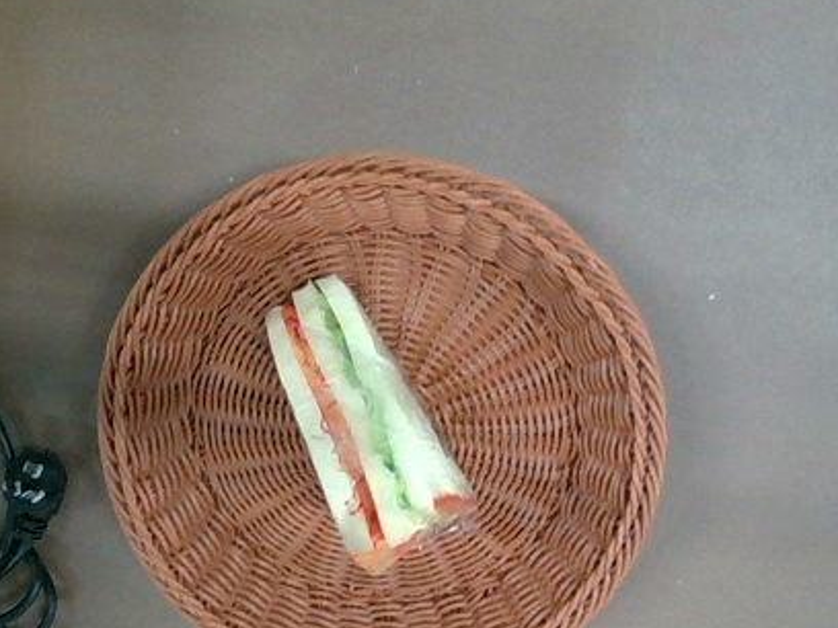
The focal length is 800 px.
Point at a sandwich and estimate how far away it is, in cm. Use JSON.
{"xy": [399, 493], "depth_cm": 34.6}
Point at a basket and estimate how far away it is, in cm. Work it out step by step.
Pixel: (522, 341)
Edges: (99, 425), (664, 425)
Size in pixels = 664 − 99 = 565 px
Actual size ≈ 29.0 cm
Distance from the camera = focal length × actual size ÷ size in pixels = 800 × 29.0 ÷ 565 = 41.1 cm
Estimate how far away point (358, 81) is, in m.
0.414
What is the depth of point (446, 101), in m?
0.412
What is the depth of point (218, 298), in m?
0.431
